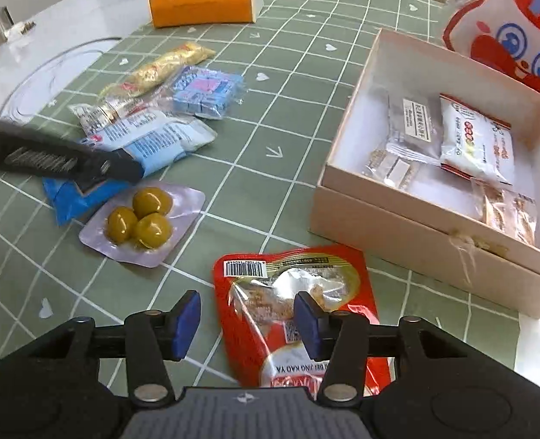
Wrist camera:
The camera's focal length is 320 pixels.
What's farther from the viewpoint: the spot at pixel (384, 234) or the spot at pixel (191, 167)?
=> spot at pixel (191, 167)
Okay, the spot at pixel (391, 166) versus the spot at pixel (359, 304): which one's closer to the camera?
=> spot at pixel (359, 304)
For my depth test, please say which of the spot at pixel (512, 317) and the spot at pixel (158, 111) is the farther object.
=> spot at pixel (158, 111)
what depth is the spot at pixel (242, 351) at
In centimetres, please.
=> 15.1
Measure how far the spot at pixel (242, 351) and the spot at pixel (191, 167) are from each other. In centimetres, please.
=> 14.2
Work out how far the spot at pixel (384, 234) is from the spot at pixel (512, 317). In centimetres, please.
=> 11.2
Give an estimate of the distance between the spot at pixel (359, 304) and the spot at pixel (158, 111). In centimetres, please.
=> 23.0
